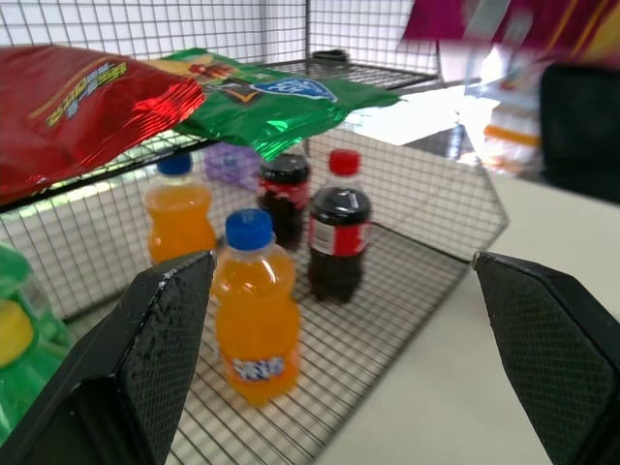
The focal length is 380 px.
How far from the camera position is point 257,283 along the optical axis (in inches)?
9.43

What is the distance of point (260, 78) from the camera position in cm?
25.9

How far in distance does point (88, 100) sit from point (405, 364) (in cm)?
29.5

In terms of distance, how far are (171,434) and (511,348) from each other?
7.4cm

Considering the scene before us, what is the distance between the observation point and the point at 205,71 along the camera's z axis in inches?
11.04

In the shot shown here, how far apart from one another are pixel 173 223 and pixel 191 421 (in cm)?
15.6

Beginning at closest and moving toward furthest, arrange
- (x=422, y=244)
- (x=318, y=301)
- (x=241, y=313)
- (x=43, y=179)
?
(x=43, y=179) → (x=241, y=313) → (x=318, y=301) → (x=422, y=244)

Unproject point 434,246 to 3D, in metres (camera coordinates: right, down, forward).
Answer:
(0.152, 0.015, 0.469)

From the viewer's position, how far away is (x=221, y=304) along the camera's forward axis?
9.74 inches

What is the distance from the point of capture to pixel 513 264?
8.4 centimetres

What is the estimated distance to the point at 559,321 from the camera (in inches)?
2.65

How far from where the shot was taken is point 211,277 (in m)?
0.098

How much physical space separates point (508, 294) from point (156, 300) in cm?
7.4

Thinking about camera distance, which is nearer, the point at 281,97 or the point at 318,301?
the point at 281,97

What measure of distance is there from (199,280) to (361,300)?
320mm

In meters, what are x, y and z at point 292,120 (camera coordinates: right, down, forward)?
(-0.009, -0.054, 0.181)

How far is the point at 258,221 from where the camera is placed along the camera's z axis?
0.754 feet

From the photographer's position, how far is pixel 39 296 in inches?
10.79

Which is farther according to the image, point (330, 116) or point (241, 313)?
point (241, 313)

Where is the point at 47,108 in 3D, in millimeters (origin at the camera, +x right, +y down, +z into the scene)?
(-113, -54, 162)

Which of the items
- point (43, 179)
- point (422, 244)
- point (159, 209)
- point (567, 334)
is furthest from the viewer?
point (422, 244)

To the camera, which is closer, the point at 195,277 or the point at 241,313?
the point at 195,277

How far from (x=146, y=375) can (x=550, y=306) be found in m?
0.073
